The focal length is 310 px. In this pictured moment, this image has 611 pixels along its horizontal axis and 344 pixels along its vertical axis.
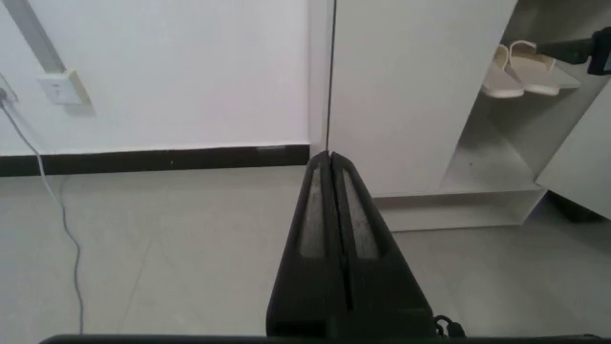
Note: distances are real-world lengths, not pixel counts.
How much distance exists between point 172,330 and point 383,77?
0.628 m

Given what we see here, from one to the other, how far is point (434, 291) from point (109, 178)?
95.6 centimetres

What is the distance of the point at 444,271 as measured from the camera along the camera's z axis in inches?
29.72

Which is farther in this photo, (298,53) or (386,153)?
(298,53)

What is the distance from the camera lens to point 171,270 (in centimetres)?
74.4

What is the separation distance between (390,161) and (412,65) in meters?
0.205

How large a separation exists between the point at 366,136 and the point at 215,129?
478 millimetres

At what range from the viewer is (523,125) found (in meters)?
0.777

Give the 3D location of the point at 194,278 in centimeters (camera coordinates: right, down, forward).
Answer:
(-25.4, 24.2, 73.2)

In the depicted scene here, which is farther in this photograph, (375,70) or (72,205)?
(72,205)

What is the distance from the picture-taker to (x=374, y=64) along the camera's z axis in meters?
0.497

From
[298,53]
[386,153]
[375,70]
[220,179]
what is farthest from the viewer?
[220,179]

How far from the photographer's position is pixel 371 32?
18.20 inches

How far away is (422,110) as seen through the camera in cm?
56.5

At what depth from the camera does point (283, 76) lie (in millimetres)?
803

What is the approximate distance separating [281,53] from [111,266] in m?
0.663

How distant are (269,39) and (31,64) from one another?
56.6 cm

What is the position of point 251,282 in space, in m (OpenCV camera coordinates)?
(-0.117, 0.249, 0.727)

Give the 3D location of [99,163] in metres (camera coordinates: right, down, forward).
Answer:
(-0.600, -0.036, 0.920)

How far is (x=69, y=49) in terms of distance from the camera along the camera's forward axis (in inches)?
28.30

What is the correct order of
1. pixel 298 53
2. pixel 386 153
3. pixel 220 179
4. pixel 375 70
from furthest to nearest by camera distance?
pixel 220 179, pixel 298 53, pixel 386 153, pixel 375 70

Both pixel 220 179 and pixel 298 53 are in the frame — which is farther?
pixel 220 179

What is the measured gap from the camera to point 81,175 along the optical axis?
0.938 meters
